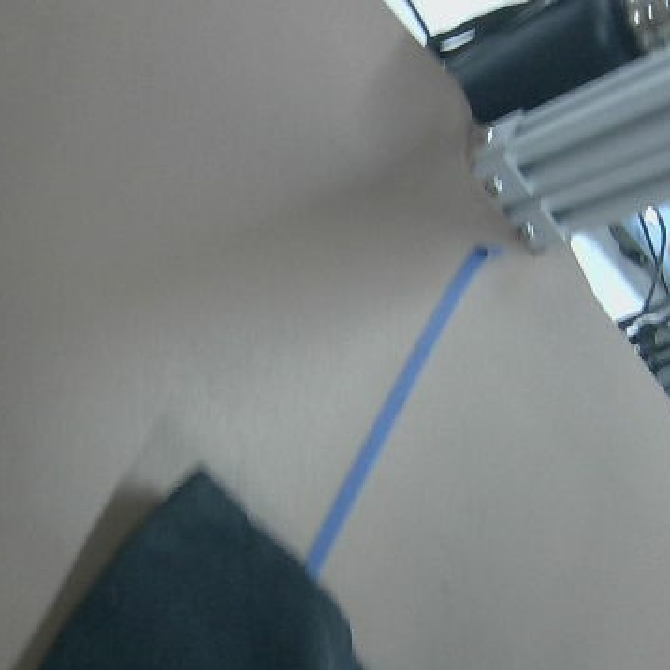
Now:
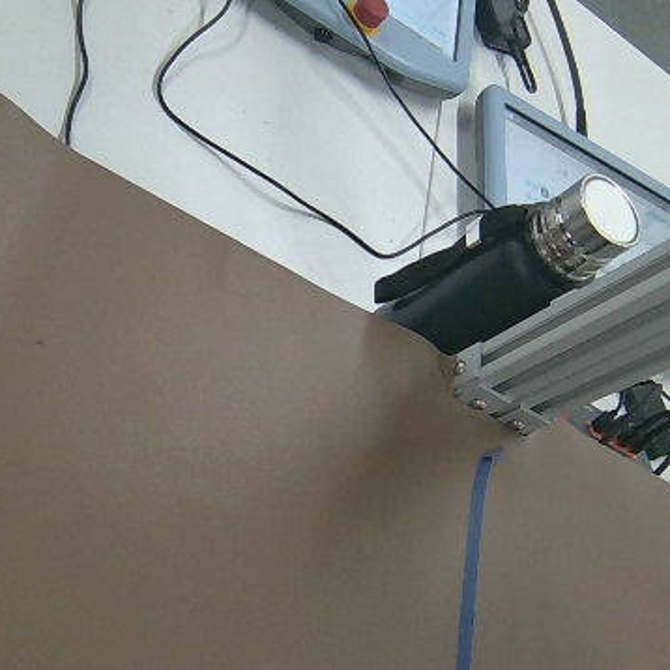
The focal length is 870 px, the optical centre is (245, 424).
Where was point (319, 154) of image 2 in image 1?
out of view
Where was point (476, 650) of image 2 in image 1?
[391, 440]
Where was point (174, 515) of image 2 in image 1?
[88, 107]
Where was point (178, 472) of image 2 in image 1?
[112, 66]
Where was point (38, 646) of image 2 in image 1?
out of view
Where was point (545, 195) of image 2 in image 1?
hidden
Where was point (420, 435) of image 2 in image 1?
[415, 192]
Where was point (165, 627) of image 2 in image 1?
[27, 218]
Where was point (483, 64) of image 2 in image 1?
out of view
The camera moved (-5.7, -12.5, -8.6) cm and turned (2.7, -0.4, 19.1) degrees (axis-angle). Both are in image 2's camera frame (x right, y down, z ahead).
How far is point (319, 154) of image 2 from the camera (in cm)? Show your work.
Same point in image 1: out of view, so can't triangulate
Depth by eye ≈ 72.9 cm
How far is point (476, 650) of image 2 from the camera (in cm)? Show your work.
Same point in image 1: (391, 440)
Lens distortion: small
With the camera's turn undone = (391, 440) rotated by (-2.7, 0.4, -19.1) degrees = (401, 431)
Parallax in y = 431 − 650 = -219 px
Pixels from centre = 431 − 424 = 7 px
Depth = (focal length × move down − pixels from centre × move ahead) ÷ parallax = (870 × (-12.5) − 7 × (-8.6)) ÷ (-219) = (-10875 − (-60.2)) ÷ (-219) = -10814.8 ÷ (-219) = 49.4 cm
